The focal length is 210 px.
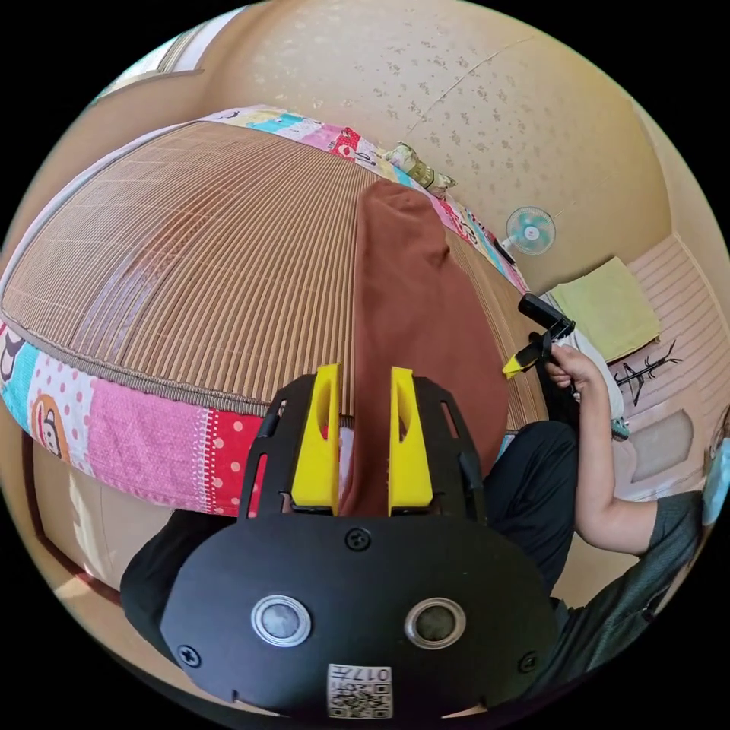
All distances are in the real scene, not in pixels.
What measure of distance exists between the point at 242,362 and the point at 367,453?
16.4 cm

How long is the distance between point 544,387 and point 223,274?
0.997 metres

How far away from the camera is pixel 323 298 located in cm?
27.9

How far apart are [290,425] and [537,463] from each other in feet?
1.617

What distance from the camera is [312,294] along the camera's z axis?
0.894 ft

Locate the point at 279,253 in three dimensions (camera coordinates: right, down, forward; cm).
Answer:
(-13.5, -17.7, 27.4)

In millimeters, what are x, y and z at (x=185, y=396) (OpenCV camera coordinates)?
(-172, 22, 154)

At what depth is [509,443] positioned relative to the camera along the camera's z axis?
42.5 cm

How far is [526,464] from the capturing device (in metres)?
0.360

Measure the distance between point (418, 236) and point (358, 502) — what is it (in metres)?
0.551

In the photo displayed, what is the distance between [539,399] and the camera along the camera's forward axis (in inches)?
24.34

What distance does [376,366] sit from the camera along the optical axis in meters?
0.273

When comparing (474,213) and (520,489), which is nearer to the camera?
(520,489)

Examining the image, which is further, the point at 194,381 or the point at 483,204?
the point at 483,204

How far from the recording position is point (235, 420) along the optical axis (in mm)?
174

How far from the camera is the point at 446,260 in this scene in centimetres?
47.5

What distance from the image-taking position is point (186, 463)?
0.138 metres

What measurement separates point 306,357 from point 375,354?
3.54 inches

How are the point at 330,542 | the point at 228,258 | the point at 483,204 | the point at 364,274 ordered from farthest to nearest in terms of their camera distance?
the point at 483,204, the point at 364,274, the point at 228,258, the point at 330,542

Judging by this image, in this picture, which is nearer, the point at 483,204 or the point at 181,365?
the point at 181,365

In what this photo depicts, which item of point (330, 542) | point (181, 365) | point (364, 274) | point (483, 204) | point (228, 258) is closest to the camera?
point (330, 542)

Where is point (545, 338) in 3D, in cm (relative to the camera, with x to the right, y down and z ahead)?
(32.8, -6.3, 31.8)

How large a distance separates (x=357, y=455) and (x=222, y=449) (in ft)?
0.445
